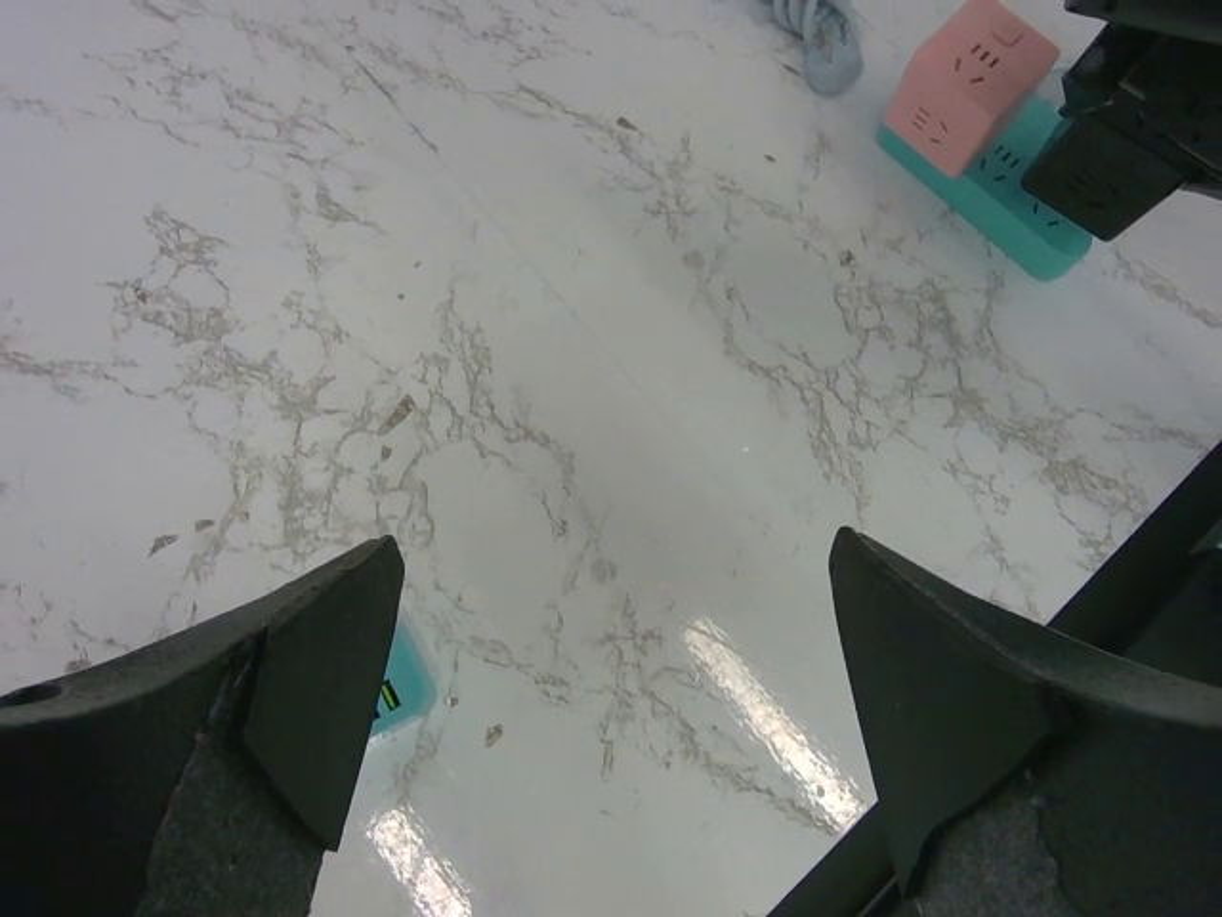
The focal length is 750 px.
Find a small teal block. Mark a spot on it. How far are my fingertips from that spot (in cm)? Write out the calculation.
Where the fingertips would meet: at (614, 554), depth ≈ 14.9 cm
Small teal block: at (986, 195), depth ≈ 45.2 cm
Ahead = object depth − fingertip depth = 45.2 − 14.9 = 30.3 cm
Right of the fingertips ≈ 22.3 cm
Down from the fingertips ≈ -18.0 cm
Distance = √(ahead² + right² + down²) = √(30.3² + 22.3² + (-18.0)²) = 41.7 cm
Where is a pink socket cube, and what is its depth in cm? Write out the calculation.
Position in the image: (974, 71)
Opposite edges: (920, 46), (1010, 117)
Apparent size = √((1010 − 920)² + (117 − 46)²) = 115 px
True size ≈ 6.3 cm
Distance from the camera = focal length × true size ÷ apparent size = 750 × 6.3 ÷ 115 = 41.1 cm
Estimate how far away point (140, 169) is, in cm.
42.2
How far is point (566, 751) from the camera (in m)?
0.346
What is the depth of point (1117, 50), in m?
0.312
